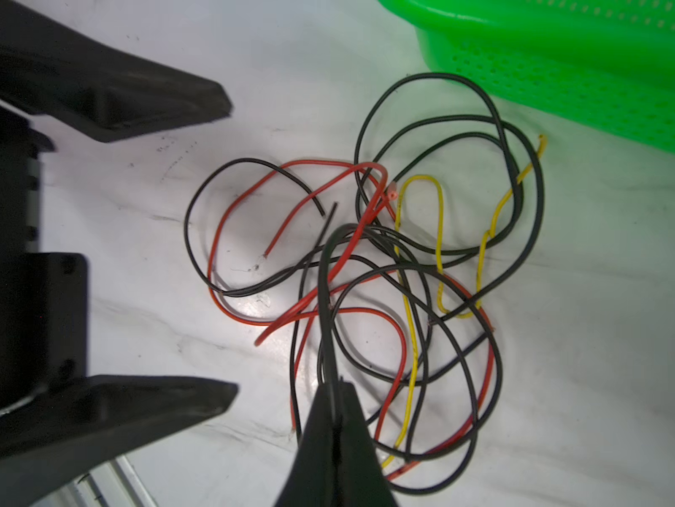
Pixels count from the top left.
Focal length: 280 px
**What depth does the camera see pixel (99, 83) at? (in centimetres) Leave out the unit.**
8.5

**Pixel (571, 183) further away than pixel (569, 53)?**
Yes

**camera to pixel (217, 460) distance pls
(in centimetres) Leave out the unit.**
22.6

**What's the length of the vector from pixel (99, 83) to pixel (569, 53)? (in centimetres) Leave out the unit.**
15.9

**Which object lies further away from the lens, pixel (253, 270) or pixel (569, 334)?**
pixel (253, 270)

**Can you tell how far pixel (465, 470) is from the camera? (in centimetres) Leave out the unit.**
18.3

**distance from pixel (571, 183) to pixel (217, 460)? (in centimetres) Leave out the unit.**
31.1

